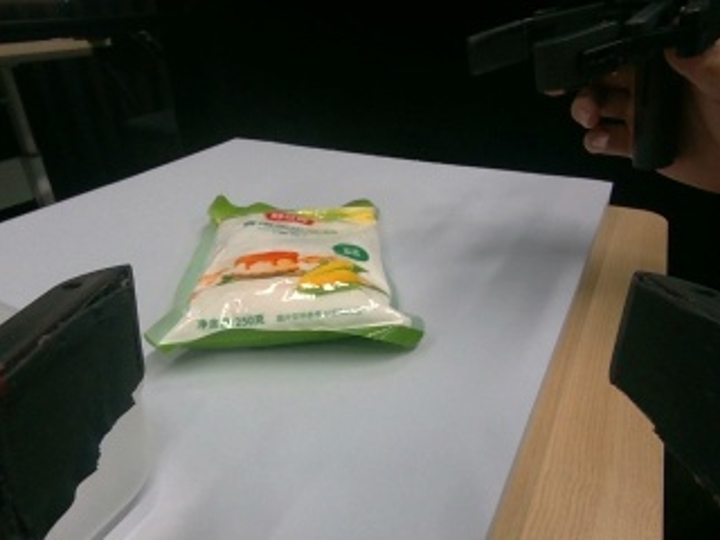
> Is the distance from the camera to the surface at (536, 502) greater than the distance to the surface at (246, 253)?
[a] Yes
[b] No
[b]
> The pouch located at (289, 289) is less than 160 mm from camera, true?
[a] Yes
[b] No
[b]
> From the camera's point of view, is the surface at (685, 403) or the surface at (246, 498) farther away?
[a] the surface at (246, 498)
[b] the surface at (685, 403)
[a]
> Camera distance of the surface at (489, 318)?
[a] 1490 mm
[b] 3259 mm
[c] 681 mm
[d] 311 mm
[d]
